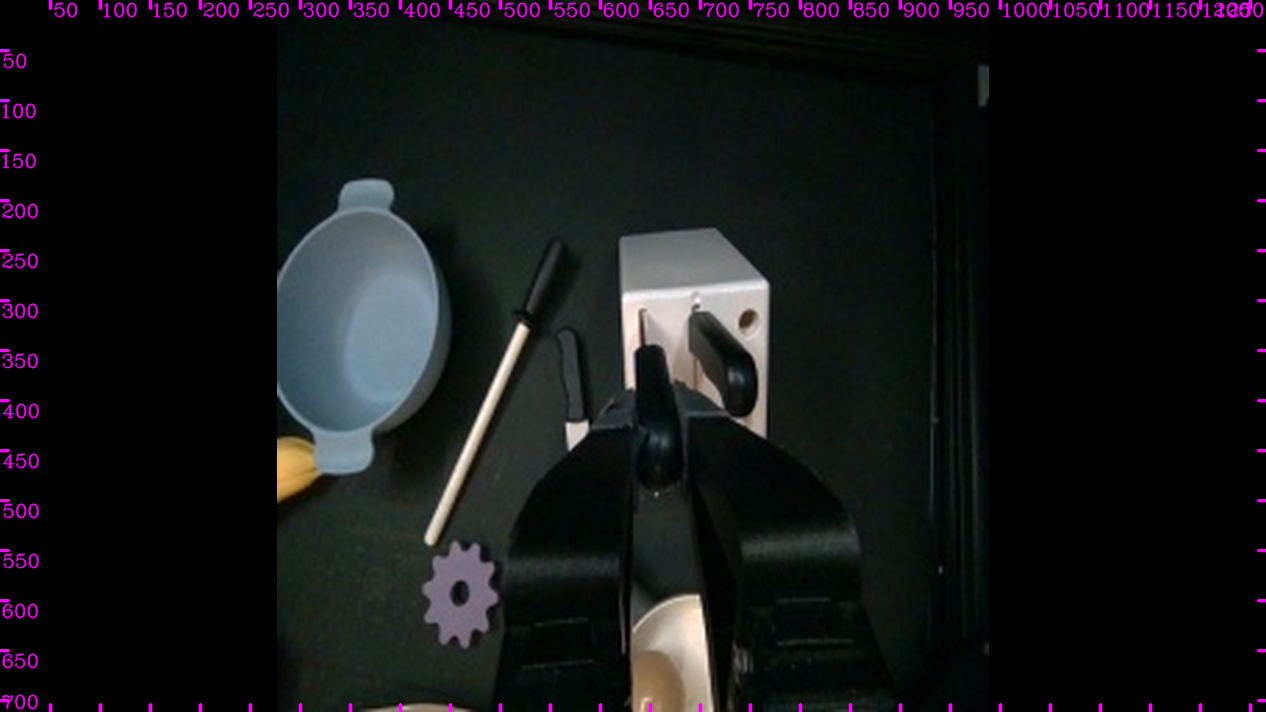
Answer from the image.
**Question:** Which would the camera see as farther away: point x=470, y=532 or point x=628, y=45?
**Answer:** Point x=628, y=45 is further away.

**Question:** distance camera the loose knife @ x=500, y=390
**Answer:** About 34.0 cm.

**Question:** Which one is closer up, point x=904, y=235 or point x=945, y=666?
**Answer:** Point x=945, y=666 is closer.

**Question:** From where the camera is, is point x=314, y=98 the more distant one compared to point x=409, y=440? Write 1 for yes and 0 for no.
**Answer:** 1

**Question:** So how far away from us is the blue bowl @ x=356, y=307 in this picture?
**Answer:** Somewhere near 36.5 cm.

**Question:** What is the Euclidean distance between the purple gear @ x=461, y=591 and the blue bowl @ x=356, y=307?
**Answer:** My estimate is 19.8 cm.

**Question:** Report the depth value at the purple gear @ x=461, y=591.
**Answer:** Its depth is about 32.3 cm.

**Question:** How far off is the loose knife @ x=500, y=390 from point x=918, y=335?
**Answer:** approx 32.5 cm

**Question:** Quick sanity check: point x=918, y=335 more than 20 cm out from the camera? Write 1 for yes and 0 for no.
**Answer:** 1

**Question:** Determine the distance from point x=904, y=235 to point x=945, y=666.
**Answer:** Just about 23.6 cm.

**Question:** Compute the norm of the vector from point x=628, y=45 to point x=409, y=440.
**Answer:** They're about 32.2 cm apart.

